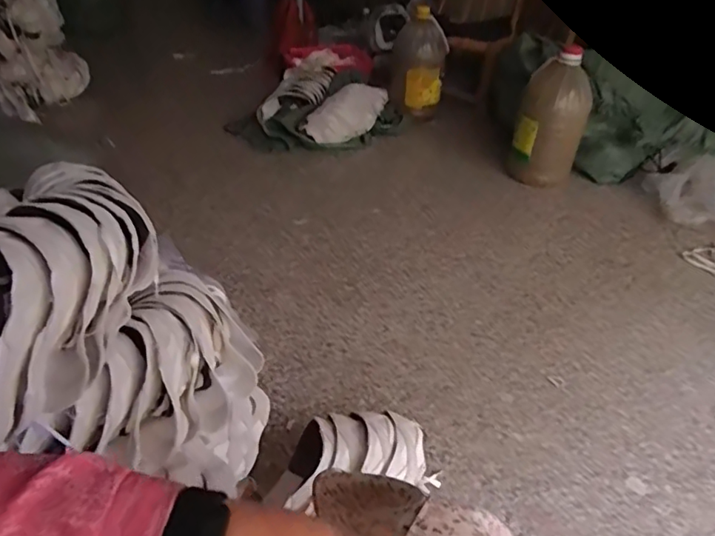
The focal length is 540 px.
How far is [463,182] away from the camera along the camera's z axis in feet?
5.511

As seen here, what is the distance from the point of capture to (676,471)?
0.913 m

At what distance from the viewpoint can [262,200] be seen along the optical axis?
1624 millimetres

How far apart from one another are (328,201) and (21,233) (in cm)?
108.6

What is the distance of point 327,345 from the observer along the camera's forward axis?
43.37 inches

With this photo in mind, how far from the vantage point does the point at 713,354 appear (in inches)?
44.83

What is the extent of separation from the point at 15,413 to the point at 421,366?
741 mm

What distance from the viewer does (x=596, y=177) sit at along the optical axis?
1731mm

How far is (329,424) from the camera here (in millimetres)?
812

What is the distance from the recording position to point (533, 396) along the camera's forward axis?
1.038 meters

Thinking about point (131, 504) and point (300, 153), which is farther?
point (300, 153)

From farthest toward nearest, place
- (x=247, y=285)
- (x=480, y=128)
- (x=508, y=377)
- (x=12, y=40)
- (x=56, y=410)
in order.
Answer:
(x=480, y=128) → (x=12, y=40) → (x=247, y=285) → (x=508, y=377) → (x=56, y=410)

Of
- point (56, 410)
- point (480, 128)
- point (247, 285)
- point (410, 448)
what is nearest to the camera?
point (56, 410)

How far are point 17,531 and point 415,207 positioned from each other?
4.451ft

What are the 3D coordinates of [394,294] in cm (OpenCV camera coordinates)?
(8.7, 6.1, 125.3)

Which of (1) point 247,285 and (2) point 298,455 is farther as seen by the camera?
(1) point 247,285

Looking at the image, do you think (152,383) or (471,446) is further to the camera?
(471,446)

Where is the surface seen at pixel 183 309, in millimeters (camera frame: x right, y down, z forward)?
(-239, 56, 738)

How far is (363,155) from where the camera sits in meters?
1.765

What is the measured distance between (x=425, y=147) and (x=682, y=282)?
88.4 cm

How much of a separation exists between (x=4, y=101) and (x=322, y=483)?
1.445 metres

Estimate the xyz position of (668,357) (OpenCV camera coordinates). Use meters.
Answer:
(0.651, 0.188, 1.124)

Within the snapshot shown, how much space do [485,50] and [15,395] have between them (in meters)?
1.956
